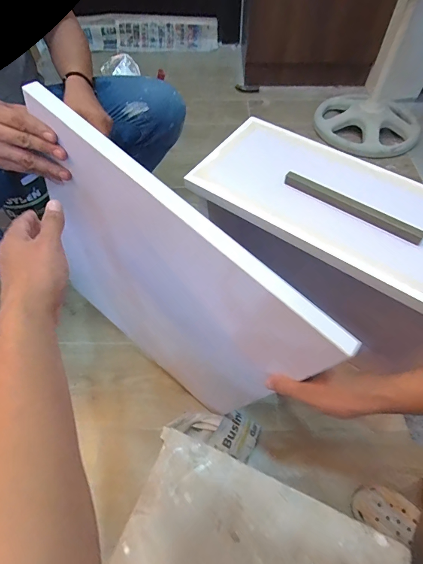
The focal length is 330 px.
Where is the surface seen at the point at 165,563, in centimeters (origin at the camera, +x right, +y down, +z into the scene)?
(-5.1, 31.5, 37.3)

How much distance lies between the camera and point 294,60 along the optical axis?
5.080 feet

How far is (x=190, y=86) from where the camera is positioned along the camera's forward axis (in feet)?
5.11

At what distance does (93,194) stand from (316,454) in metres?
0.69

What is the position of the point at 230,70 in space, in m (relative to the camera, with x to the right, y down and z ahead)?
(0.095, -1.074, 1.693)

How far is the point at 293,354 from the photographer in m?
0.39

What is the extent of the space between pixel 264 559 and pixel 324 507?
9.0cm

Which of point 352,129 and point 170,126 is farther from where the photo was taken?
point 352,129

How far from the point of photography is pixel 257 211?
47.3 centimetres

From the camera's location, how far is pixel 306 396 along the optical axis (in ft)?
1.34

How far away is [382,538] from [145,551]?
0.27 meters

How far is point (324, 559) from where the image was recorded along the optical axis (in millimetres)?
373

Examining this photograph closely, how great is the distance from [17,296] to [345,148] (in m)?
1.38

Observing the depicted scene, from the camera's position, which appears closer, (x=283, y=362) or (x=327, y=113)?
(x=283, y=362)

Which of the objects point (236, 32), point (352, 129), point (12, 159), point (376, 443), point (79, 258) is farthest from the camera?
point (236, 32)

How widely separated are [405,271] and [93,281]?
586mm

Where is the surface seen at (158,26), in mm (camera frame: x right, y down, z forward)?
(-288, -1377, 1799)

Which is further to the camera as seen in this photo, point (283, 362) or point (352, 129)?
point (352, 129)

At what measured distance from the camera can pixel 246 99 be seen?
1522mm

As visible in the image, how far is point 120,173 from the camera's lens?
370 millimetres

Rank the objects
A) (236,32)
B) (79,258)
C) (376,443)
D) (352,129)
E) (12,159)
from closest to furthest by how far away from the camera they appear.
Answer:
1. (12,159)
2. (79,258)
3. (376,443)
4. (352,129)
5. (236,32)

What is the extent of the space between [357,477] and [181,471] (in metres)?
0.49

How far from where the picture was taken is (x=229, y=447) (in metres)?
0.70
